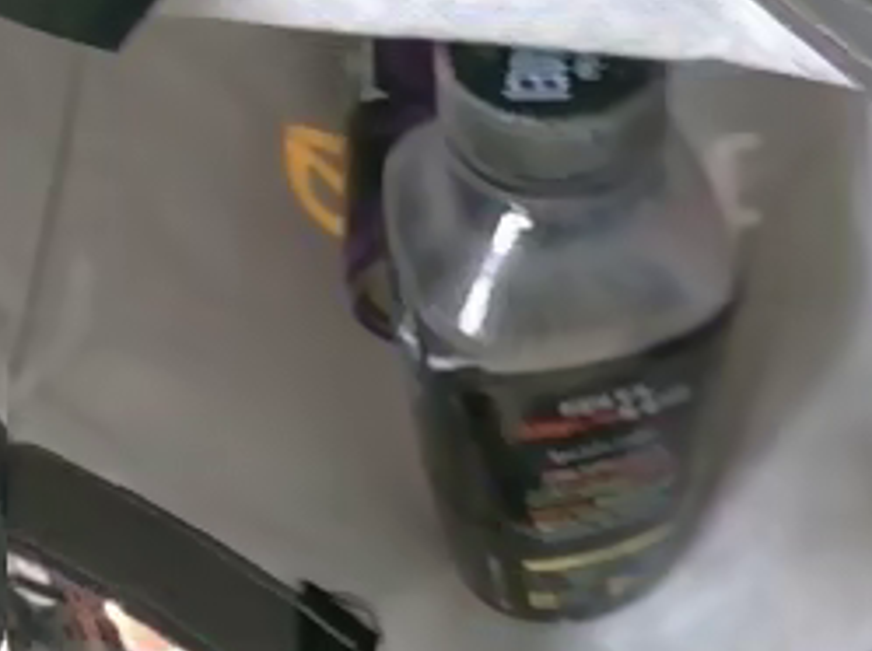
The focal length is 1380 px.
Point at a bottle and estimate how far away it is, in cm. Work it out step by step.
Pixel: (562, 253)
Edge pixels: (397, 334), (723, 334)
Apparent span = 723 - 397 = 326 px
Actual span: about 6.5 cm
Distance from the camera = focal length * actual span / apparent span = 1380 * 6.5 / 326 = 27.5 cm
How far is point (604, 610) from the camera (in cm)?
35.1
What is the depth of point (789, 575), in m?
0.354
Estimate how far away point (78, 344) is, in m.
0.273
